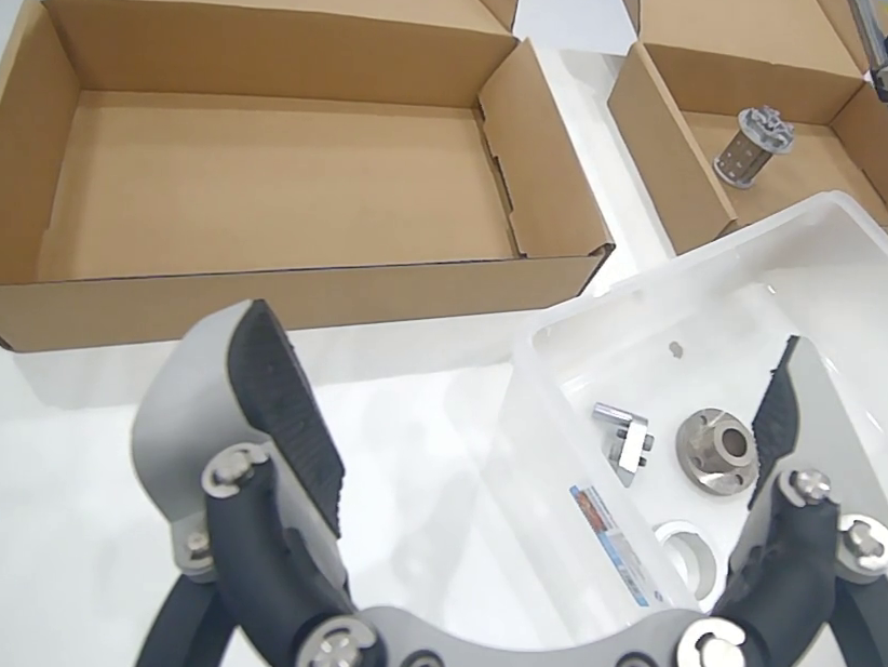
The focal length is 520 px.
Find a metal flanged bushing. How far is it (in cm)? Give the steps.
Pixel: (714, 443)
Edge pixels: (706, 409), (727, 495)
Size in pixels = √((727 - 706)² + (495 - 409)²) = 89 px
True size ≈ 5.5 cm
Depth = focal length · true size / size in pixels = 520 · 5.5 / 89 = 32.1 cm
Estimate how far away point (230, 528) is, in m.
0.076
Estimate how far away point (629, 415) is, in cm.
32.6
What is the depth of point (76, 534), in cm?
22.6
